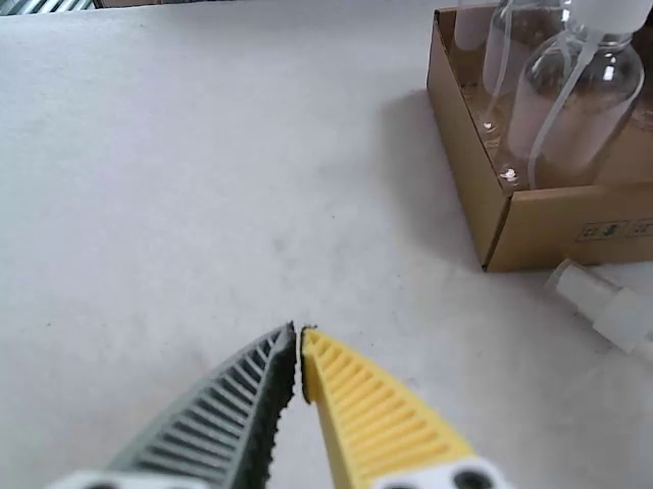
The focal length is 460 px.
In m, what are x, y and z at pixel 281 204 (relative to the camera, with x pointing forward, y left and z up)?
(0.315, 0.032, 0.030)

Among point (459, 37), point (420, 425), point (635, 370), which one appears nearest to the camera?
point (420, 425)

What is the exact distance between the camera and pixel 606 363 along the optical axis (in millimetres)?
232

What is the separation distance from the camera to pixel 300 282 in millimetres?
276

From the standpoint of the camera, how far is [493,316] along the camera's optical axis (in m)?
0.254

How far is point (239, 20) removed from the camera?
1.546 ft

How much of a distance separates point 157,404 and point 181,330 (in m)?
0.042

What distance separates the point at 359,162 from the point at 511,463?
21.2cm

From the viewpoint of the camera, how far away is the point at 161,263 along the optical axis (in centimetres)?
29.0

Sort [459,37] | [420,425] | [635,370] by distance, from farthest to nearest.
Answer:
[459,37]
[635,370]
[420,425]

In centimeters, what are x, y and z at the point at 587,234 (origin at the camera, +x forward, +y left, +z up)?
(24.5, -13.7, 0.7)

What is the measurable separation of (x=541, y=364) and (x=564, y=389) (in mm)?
15

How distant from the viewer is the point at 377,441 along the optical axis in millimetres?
91

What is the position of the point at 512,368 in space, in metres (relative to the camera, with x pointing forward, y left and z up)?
(0.237, -0.095, -0.062)

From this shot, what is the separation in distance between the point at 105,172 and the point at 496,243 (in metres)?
0.282

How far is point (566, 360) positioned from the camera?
0.774ft

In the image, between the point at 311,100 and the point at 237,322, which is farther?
the point at 311,100

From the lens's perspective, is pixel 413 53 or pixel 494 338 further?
pixel 413 53

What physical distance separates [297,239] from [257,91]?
0.170 m

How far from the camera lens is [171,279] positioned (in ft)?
0.922

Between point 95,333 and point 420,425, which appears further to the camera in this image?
point 95,333

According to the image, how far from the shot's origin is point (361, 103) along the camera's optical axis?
37.7 cm

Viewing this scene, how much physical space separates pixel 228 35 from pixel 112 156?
0.603ft
